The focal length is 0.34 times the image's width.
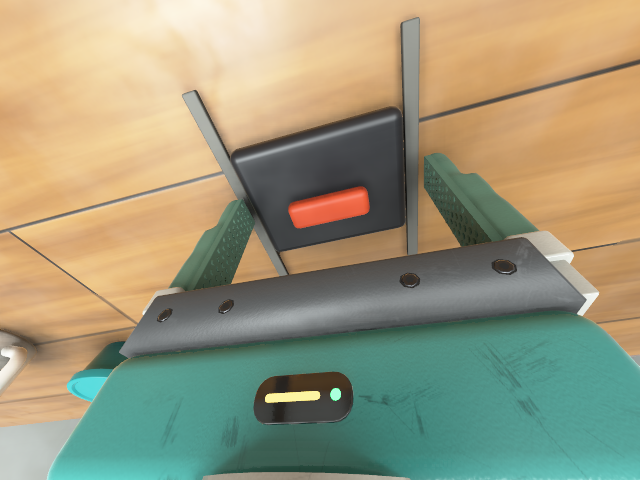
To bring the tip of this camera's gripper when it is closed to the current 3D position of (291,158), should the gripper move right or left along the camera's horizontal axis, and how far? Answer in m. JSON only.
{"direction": "left", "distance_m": 0.023}

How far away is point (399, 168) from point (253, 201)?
9.2 centimetres

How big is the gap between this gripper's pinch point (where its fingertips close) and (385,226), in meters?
0.047

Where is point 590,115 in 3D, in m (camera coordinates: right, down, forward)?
(0.154, -0.071, 0.137)

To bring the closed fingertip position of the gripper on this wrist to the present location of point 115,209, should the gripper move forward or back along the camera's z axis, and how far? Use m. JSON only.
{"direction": "forward", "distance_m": 0.021}

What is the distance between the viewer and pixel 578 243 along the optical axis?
7.86 inches

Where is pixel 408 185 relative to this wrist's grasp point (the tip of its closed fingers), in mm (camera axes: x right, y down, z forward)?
(52, -7, 8)

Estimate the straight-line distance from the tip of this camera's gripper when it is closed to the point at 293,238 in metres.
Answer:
0.044

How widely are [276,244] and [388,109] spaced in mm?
111

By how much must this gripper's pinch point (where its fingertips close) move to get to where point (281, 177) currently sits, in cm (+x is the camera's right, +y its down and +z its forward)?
(-2.9, -0.8, -0.7)

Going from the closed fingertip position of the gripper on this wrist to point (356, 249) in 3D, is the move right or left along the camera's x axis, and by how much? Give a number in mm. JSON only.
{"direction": "right", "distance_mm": 24}

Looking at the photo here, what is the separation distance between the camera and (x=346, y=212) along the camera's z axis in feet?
0.482

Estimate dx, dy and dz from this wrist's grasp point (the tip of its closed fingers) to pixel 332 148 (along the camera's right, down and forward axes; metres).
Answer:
(0.000, -0.021, -0.018)

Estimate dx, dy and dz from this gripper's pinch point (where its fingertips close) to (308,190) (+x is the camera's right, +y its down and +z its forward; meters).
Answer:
(-0.014, -0.001, -0.002)

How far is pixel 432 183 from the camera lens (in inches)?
4.99

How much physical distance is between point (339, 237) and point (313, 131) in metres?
0.074

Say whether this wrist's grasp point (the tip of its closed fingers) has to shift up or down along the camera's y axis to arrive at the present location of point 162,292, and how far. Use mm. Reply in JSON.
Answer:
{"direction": "down", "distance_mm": 51}

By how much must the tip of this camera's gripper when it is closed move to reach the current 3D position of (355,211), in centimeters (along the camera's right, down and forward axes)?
(1.5, 1.2, -0.3)

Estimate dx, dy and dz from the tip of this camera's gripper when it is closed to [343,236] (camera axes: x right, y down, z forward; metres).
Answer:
(0.010, 0.027, 0.022)

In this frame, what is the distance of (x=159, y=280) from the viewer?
0.719ft
